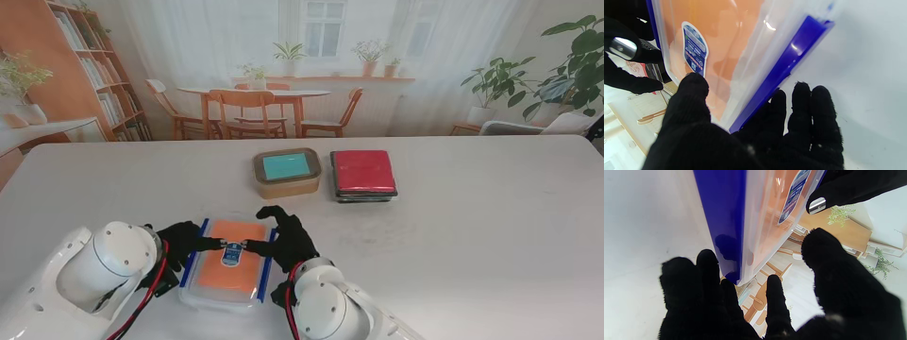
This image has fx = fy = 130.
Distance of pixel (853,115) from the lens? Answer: It's about 0.149 m away.
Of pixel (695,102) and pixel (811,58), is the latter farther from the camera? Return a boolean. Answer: true
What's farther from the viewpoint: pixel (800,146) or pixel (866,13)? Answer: I think pixel (866,13).
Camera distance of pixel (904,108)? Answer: Close to 0.119 m.
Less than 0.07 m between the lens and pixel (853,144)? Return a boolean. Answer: false
